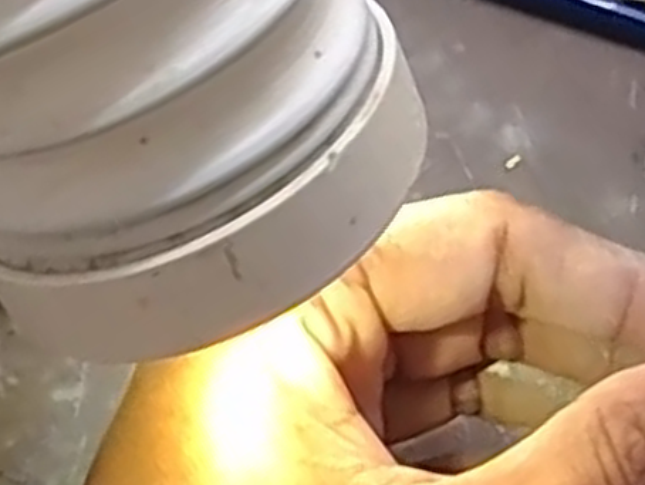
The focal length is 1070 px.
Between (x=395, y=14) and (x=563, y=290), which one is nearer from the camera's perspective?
(x=563, y=290)

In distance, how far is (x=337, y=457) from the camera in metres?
0.145

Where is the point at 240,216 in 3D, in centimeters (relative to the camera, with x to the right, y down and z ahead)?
(-0.9, -0.3, 12.0)

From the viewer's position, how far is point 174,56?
110mm

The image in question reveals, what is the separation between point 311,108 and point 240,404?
43 millimetres

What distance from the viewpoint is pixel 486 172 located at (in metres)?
0.256

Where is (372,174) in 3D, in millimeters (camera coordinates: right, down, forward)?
(6, -8, 128)

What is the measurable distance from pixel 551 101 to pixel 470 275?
12.1cm

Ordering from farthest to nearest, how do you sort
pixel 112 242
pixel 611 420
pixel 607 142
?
pixel 607 142 > pixel 611 420 > pixel 112 242

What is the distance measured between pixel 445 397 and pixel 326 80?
86 mm

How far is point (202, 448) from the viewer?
0.140 meters

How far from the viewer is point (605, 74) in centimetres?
27.2

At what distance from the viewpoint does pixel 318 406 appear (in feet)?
0.486

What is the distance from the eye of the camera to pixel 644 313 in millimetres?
160

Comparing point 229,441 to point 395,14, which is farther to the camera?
point 395,14

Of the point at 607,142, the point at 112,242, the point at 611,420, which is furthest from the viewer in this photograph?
the point at 607,142

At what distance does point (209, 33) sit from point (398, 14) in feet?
0.580

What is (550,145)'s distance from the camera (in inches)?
10.27

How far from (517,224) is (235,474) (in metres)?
0.056

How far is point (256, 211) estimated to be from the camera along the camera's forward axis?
0.120m

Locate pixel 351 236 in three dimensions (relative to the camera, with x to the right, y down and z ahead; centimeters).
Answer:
(0.3, -0.1, 12.7)

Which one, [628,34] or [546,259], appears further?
[628,34]

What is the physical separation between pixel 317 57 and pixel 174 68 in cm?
2.1
